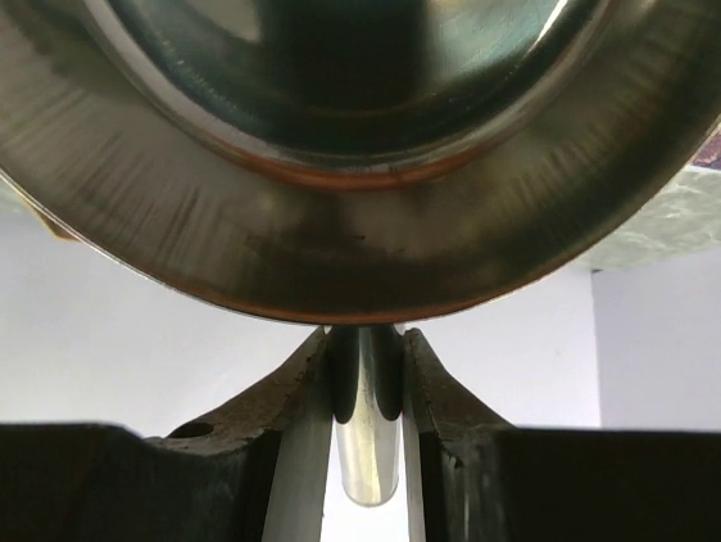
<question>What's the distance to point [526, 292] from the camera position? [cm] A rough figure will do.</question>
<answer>63 cm.</answer>
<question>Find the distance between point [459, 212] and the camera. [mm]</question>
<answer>115 mm.</answer>
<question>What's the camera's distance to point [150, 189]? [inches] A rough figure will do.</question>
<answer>4 in.</answer>
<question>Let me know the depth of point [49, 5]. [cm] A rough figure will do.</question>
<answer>10 cm.</answer>
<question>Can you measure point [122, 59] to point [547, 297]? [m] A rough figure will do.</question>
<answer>0.61 m.</answer>
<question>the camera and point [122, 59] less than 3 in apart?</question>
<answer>No.</answer>
